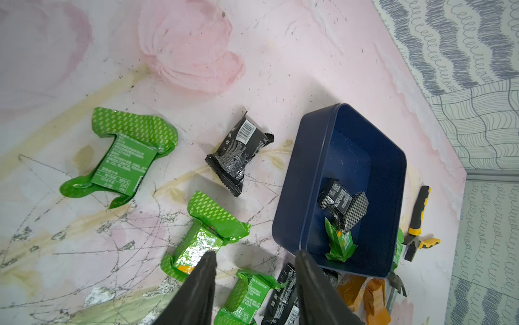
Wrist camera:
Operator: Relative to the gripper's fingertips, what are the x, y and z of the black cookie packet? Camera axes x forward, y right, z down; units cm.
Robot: (17.6, 12.8, 0.9)
